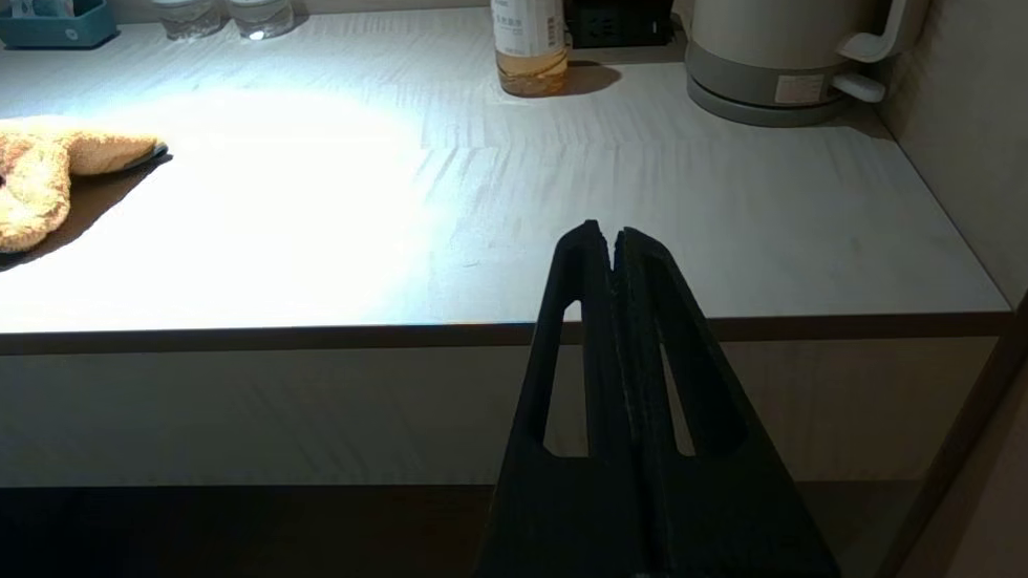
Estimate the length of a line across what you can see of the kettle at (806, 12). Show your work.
True span ≈ 16.8 cm
Endpoints: (694, 12), (925, 12)
Apparent span = 925 − 694 = 231 px
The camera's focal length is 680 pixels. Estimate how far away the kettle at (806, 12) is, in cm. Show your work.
Depth = focal length × true span / apparent span = 680 × 16.8 / 231 = 49.5 cm
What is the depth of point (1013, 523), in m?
0.44
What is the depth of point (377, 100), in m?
0.61
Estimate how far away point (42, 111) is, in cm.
63.2
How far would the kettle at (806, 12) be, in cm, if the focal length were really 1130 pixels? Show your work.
Depth = focal length × true span / apparent span = 1130 × 16.8 / 231 = 82.2 cm
